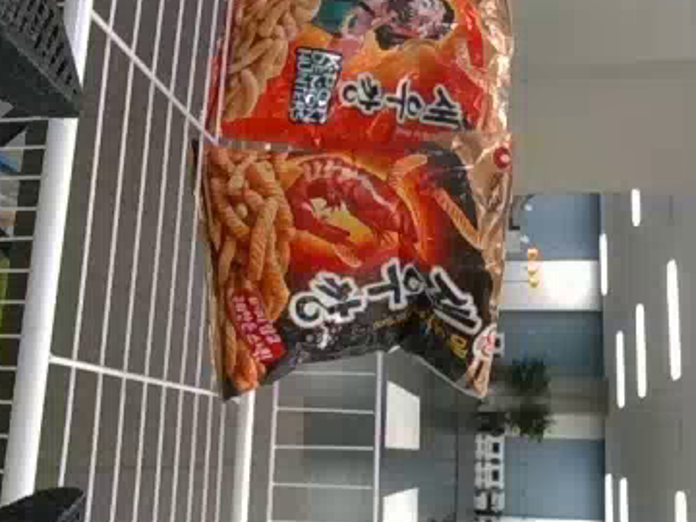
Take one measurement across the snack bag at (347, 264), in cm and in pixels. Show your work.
Physical size ≈ 18.2 cm
Endpoints: (211, 264), (501, 264)
Apparent size = 501 − 211 = 290 px
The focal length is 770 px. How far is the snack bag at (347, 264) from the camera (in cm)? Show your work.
Depth = focal length × physical size ÷ apparent size = 770 × 18.2 ÷ 290 = 48.3 cm
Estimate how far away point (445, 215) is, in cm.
45.6
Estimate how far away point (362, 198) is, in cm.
45.5
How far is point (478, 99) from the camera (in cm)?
53.6
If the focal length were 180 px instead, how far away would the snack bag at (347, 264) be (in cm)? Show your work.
Depth = focal length × physical size ÷ apparent size = 180 × 18.2 ÷ 290 = 11.3 cm
